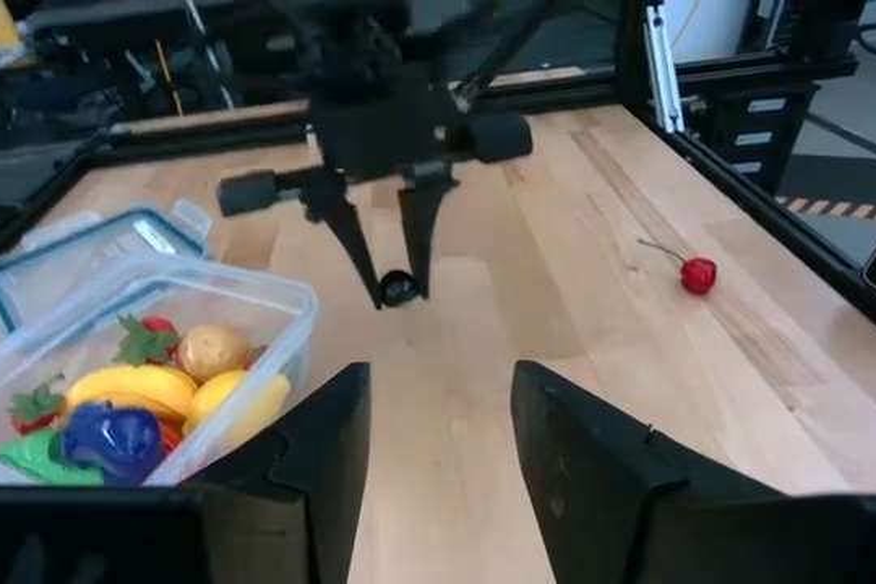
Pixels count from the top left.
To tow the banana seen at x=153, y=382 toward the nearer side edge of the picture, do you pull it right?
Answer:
no
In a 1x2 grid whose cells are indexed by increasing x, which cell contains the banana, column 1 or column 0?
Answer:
column 0
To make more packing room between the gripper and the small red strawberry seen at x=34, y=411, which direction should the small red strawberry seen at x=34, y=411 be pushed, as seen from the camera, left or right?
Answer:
left
